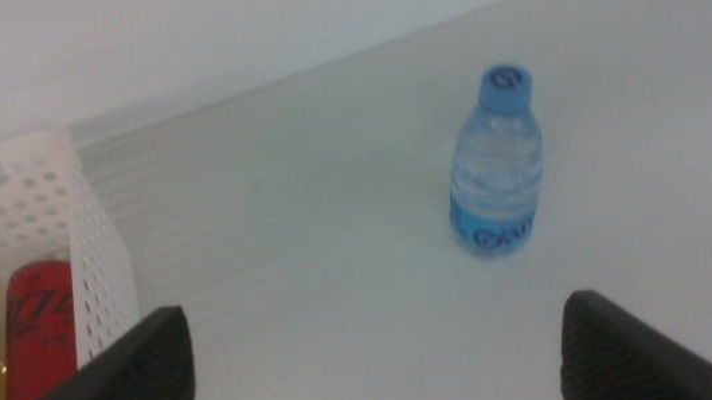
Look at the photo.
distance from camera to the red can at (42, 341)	16.3 inches
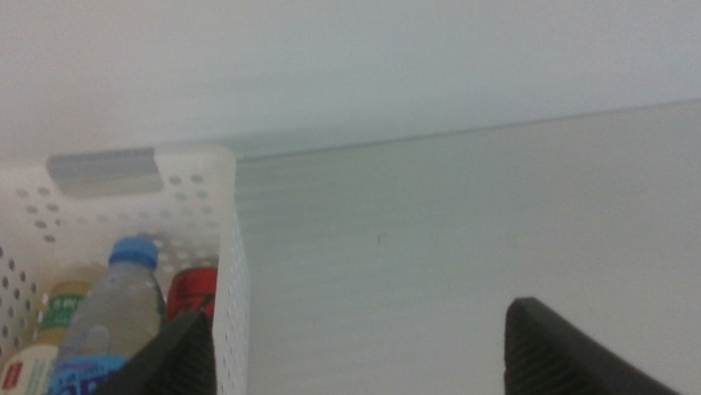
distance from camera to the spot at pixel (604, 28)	21.4 inches
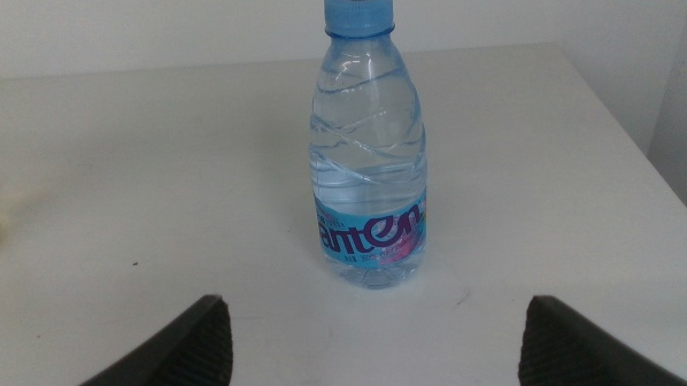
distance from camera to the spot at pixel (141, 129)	20.2 inches
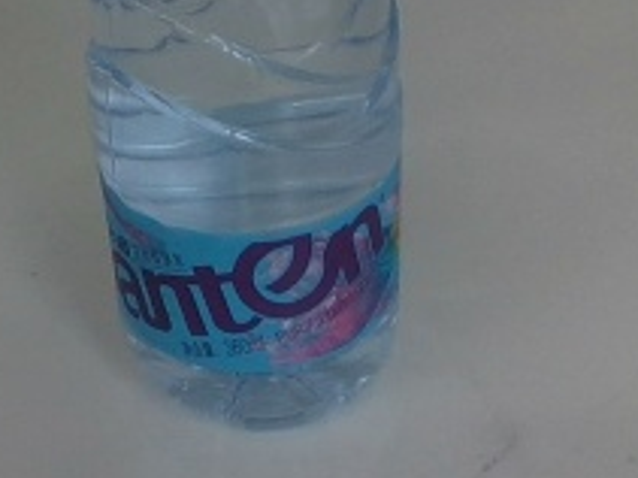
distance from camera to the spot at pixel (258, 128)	10.4 inches
